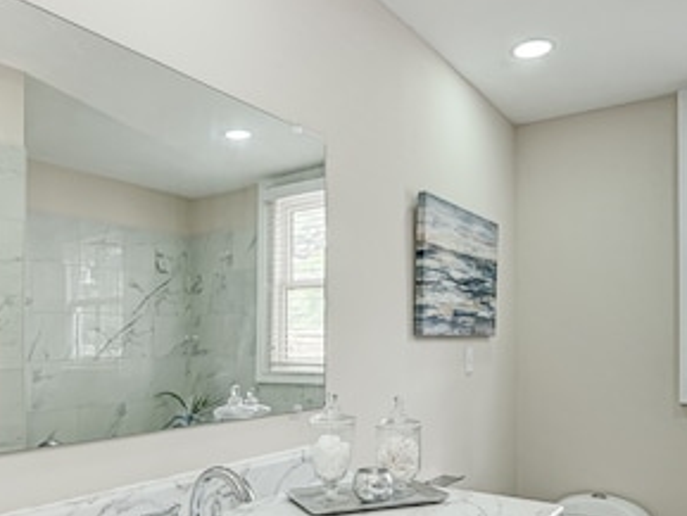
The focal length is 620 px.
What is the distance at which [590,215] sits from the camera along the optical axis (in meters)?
3.00

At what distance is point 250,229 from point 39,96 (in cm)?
55

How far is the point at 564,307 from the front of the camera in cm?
301

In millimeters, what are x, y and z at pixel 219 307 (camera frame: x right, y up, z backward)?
(-285, -121, -1411)

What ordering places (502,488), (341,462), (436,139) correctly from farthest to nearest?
1. (502,488)
2. (436,139)
3. (341,462)

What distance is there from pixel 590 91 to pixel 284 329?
6.48 ft

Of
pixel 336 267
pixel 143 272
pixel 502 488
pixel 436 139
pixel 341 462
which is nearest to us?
pixel 143 272

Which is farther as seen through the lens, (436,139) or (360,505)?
(436,139)

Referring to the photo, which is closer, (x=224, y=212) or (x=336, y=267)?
(x=224, y=212)

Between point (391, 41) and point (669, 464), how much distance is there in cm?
211

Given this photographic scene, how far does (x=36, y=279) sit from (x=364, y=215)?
1072mm

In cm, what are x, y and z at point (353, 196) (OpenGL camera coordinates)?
(2, 17, -188)

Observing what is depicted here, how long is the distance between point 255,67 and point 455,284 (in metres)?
1.18

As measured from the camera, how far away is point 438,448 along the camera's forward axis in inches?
89.4

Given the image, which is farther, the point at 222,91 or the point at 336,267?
the point at 336,267

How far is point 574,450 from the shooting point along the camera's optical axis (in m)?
2.91

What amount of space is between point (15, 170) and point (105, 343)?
342 mm

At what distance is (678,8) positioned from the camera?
221 centimetres

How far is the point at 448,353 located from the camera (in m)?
2.39

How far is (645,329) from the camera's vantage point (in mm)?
2805

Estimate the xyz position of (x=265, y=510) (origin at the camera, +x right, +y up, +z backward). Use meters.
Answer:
(-0.18, -0.59, -1.38)

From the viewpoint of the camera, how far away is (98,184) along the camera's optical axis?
1205 mm

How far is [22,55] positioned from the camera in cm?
109
